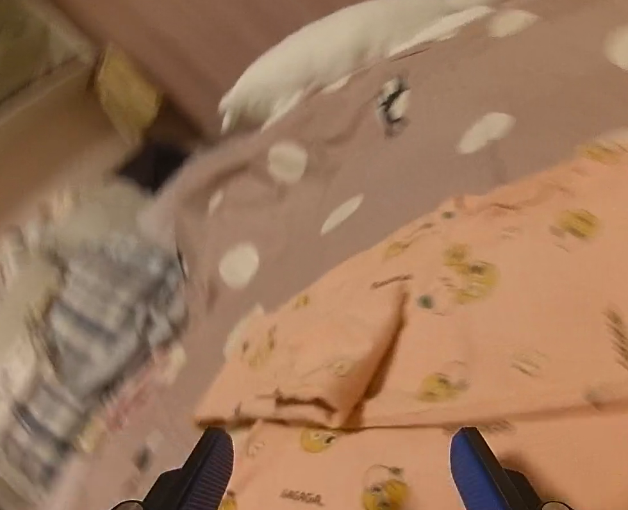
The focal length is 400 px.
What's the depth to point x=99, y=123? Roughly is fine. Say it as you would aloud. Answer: One thousand five hundred fifty-six millimetres
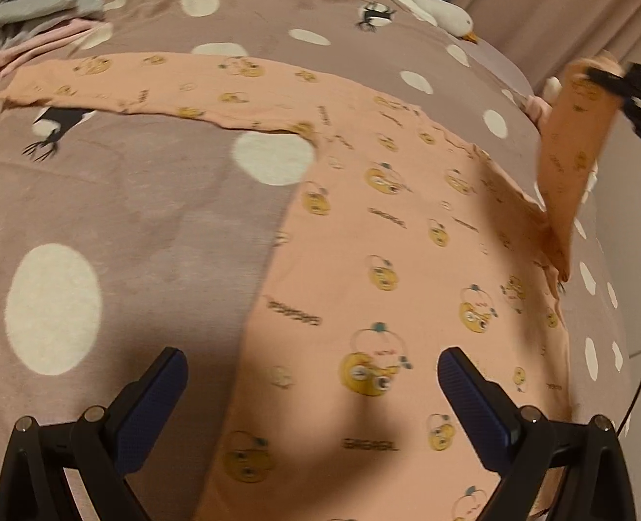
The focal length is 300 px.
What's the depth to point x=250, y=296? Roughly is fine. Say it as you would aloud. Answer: One hundred fifty-eight millimetres
